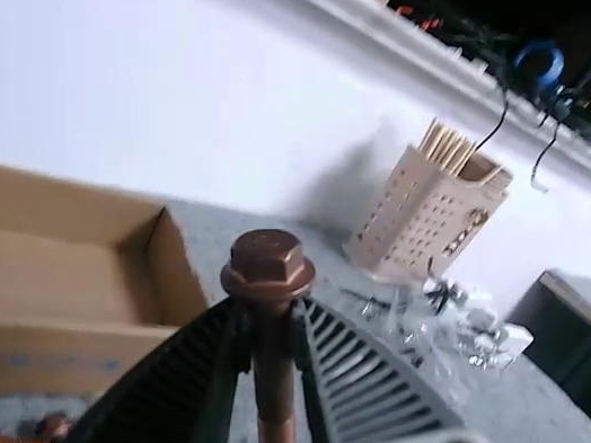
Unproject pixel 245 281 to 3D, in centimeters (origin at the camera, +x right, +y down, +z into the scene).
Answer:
(-1.1, 1.3, 11.2)

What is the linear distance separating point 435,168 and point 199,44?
0.314 meters

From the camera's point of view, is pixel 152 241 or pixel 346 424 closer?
pixel 346 424

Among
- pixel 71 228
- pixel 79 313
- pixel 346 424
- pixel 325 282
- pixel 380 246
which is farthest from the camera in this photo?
pixel 380 246

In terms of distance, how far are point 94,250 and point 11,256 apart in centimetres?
6.5

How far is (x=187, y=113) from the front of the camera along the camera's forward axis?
48.9cm

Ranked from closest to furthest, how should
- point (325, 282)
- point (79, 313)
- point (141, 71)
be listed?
point (79, 313), point (141, 71), point (325, 282)

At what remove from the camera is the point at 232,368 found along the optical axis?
107 mm

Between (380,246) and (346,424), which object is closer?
(346,424)

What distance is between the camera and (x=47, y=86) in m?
0.410

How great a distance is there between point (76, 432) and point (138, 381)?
16mm

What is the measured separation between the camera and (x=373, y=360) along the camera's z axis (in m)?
0.096

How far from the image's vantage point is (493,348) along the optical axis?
25.17 inches

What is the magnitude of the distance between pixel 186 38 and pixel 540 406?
0.567 metres

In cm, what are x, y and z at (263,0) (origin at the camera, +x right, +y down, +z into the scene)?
(-3.0, -20.2, 47.1)

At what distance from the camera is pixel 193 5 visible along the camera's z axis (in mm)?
438

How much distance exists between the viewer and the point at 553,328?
1159 millimetres

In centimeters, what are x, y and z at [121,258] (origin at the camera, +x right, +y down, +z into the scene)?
(-14.5, 3.1, 42.0)

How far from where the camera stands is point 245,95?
1.679ft

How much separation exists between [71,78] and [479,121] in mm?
545

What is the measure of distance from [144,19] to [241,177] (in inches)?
7.84

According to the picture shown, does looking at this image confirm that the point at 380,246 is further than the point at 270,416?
Yes

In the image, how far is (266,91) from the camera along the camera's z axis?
52.2 cm
